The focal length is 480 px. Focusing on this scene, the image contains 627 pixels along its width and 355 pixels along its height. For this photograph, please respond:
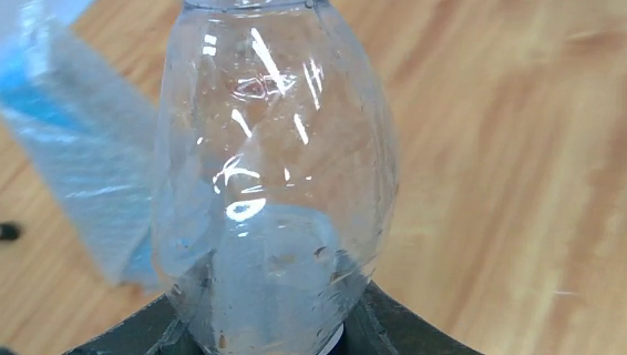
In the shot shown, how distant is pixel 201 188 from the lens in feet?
0.266

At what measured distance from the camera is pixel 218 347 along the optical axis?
85 millimetres

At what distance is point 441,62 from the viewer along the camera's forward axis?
0.470 metres

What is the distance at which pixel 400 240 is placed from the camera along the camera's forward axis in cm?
38.1

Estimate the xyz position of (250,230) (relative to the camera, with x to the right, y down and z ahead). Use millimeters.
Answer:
(-11, 9, 79)

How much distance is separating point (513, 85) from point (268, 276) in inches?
16.40

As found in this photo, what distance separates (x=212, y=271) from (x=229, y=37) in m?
0.039

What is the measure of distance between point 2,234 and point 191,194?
454mm

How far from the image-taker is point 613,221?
35.9 cm

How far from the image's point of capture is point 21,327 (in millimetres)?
399

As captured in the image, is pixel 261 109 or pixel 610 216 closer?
pixel 261 109

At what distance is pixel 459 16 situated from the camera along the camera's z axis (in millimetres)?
499

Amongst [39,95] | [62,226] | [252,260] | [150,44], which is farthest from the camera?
[150,44]

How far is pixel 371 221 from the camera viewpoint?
0.301 feet

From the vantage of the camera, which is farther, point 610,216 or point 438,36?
point 438,36

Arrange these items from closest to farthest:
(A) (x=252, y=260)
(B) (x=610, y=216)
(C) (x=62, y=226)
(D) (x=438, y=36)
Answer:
(A) (x=252, y=260) < (B) (x=610, y=216) < (C) (x=62, y=226) < (D) (x=438, y=36)

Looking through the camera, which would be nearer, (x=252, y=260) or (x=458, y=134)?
(x=252, y=260)

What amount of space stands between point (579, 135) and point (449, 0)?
7.88 inches

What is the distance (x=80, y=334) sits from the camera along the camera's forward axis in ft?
1.264

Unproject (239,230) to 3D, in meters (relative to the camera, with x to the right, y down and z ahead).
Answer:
(-0.012, 0.009, 0.079)

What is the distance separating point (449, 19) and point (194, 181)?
47.2 cm

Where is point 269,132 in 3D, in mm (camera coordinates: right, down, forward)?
(-7, -7, 80)

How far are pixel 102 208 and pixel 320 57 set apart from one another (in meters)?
0.278
